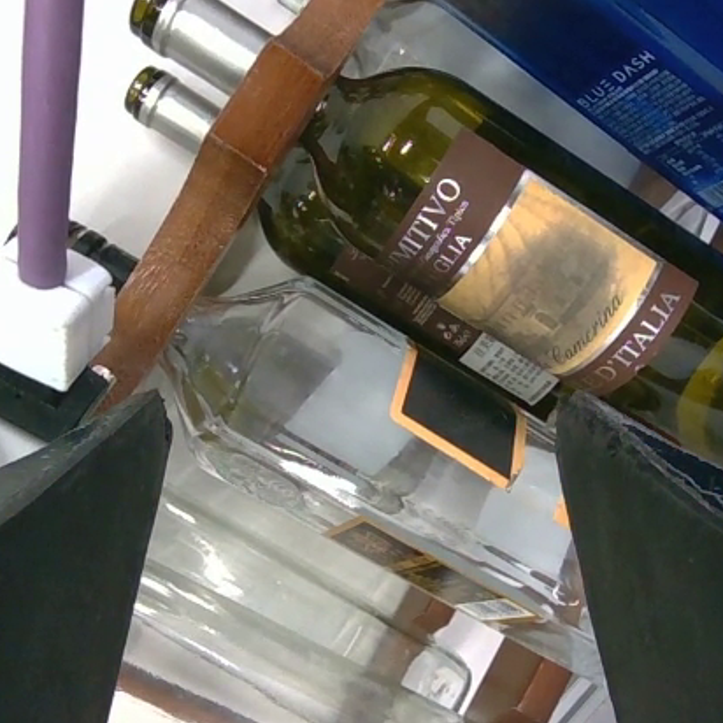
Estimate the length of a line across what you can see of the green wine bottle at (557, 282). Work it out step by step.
Real size ≈ 7.1 cm
Opposite edges: (514, 348), (621, 188)
Size in pixels = √((621 − 514)² + (348 − 188)²) = 192 px
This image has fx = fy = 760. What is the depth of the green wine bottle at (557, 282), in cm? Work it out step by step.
Distance from the camera = focal length × real size / size in pixels = 760 × 7.1 / 192 = 28.1 cm
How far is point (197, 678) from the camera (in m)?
0.387
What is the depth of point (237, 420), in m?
0.259
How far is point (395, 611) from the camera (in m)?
0.380
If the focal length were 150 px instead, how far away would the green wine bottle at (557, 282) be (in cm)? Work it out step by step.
Distance from the camera = focal length × real size / size in pixels = 150 × 7.1 / 192 = 5.5 cm
